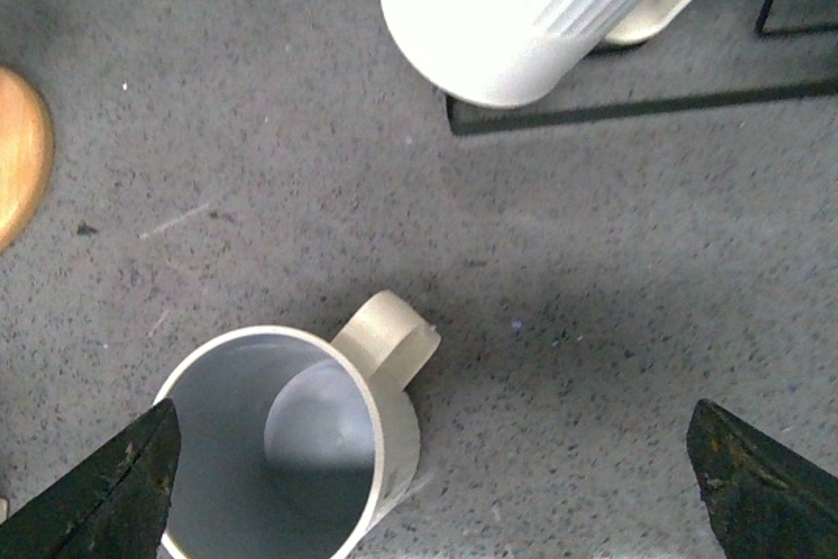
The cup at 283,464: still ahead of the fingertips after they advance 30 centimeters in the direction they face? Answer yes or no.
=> no
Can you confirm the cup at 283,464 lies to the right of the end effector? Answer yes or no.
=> no
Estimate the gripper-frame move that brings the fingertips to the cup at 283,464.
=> left: 4.8 centimeters, down: 15.0 centimeters, forward: 12.9 centimeters
